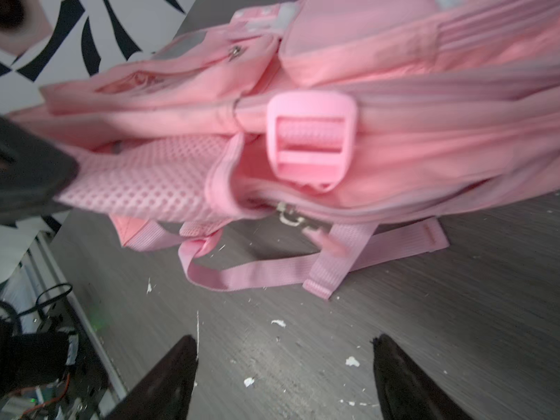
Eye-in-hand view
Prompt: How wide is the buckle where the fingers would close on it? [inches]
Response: 1.4

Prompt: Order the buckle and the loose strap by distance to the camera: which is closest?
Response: buckle

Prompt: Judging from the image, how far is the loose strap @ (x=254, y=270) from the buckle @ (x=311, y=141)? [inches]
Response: 7.8

